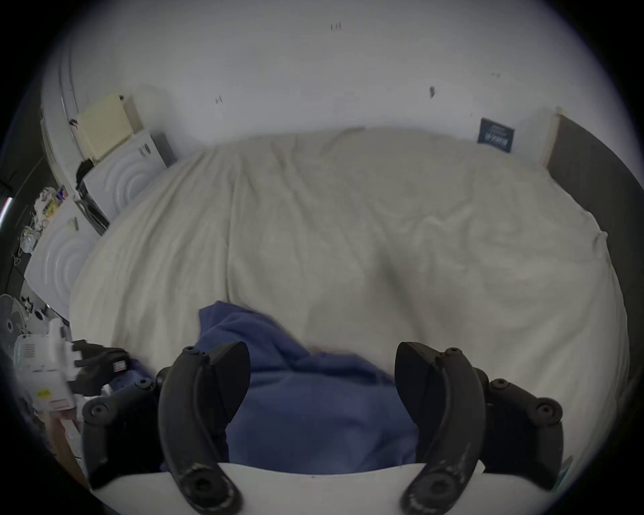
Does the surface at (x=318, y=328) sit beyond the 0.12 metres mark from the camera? yes
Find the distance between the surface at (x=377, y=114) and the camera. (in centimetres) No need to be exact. 60
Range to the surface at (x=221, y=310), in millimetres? 203
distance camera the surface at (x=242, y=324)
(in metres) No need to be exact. 0.19
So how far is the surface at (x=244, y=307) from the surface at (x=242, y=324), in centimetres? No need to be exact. 2
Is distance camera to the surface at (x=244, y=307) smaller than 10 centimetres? no
